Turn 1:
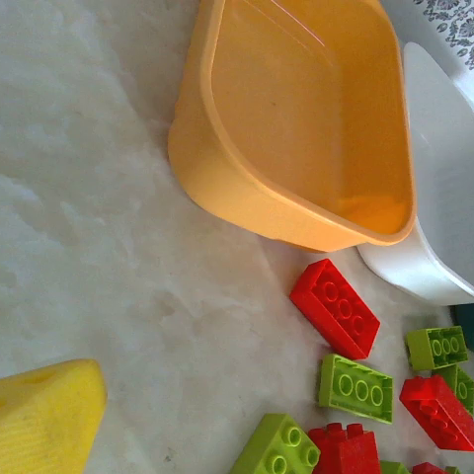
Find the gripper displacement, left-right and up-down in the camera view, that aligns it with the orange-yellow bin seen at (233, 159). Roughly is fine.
Left 3 cm, up 3 cm

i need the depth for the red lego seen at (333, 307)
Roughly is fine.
25 cm

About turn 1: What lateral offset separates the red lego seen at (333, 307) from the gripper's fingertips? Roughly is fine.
Right 2 cm

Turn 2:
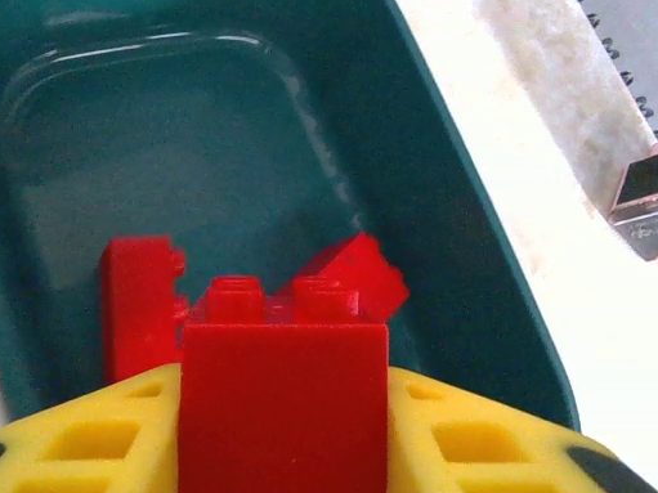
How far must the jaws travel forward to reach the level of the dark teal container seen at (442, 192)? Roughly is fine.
11 cm

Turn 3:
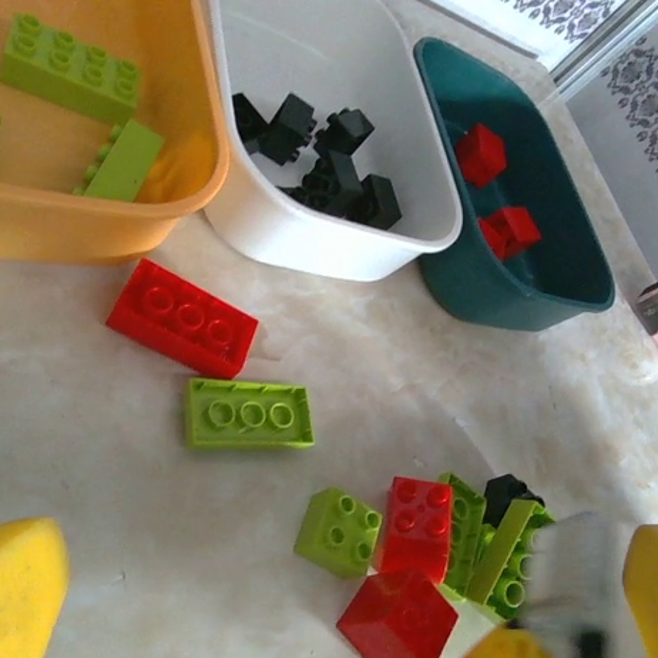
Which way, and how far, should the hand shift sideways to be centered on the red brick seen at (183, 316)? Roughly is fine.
Left 8 cm

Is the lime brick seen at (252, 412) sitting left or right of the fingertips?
Left

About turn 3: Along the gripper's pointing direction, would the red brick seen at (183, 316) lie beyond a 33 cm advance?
No

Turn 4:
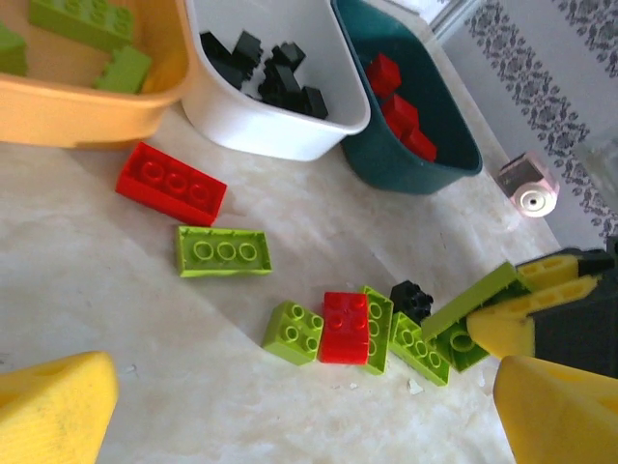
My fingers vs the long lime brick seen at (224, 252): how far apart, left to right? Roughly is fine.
Left 5 cm

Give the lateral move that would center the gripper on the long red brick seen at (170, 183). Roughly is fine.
Left 9 cm

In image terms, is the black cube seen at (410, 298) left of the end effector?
No

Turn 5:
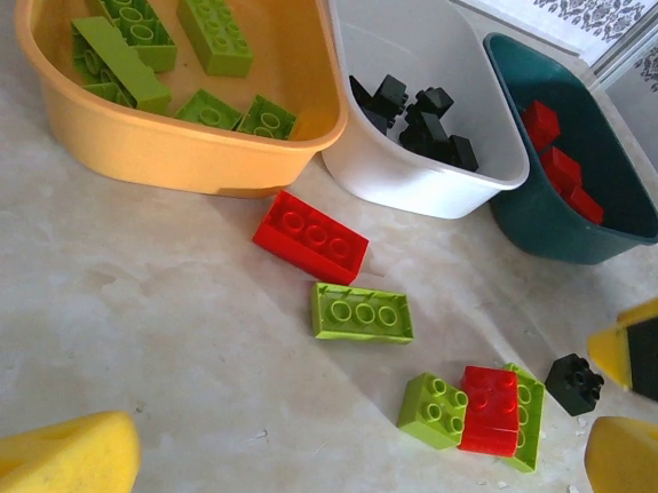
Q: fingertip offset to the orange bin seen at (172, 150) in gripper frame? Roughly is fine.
Left 9 cm, up 3 cm, forward 16 cm

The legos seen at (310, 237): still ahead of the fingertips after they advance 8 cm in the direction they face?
Yes

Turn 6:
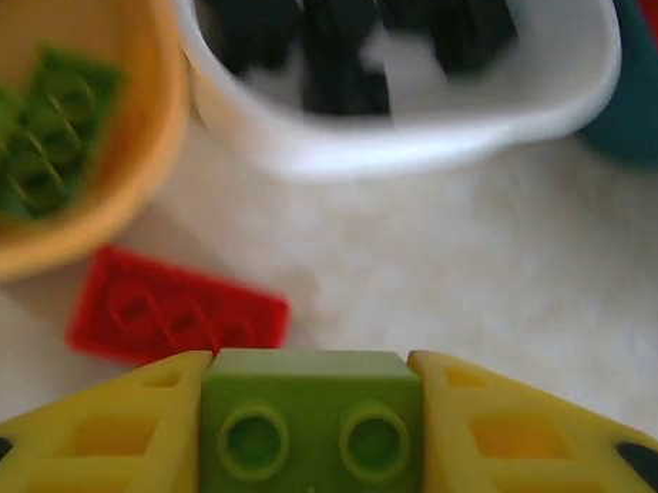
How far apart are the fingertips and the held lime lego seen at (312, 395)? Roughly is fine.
2 cm

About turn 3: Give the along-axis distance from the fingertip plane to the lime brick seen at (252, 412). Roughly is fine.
16 cm

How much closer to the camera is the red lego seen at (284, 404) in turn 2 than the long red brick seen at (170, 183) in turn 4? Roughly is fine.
18 cm

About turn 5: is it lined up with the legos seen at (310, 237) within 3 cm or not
No

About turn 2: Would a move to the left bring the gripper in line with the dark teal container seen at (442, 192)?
No

